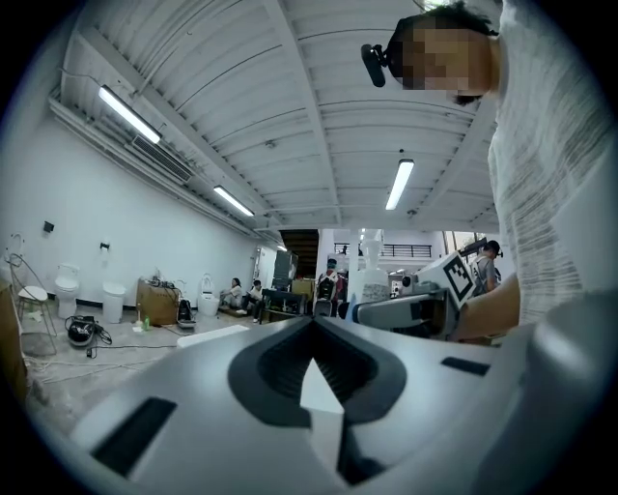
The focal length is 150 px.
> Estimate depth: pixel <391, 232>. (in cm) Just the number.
601.4
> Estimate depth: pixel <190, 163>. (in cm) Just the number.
201.5
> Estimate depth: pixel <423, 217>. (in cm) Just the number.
314.0
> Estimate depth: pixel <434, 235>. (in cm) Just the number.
560.6
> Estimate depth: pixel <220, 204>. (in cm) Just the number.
357.3
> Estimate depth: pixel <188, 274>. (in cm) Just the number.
291.6
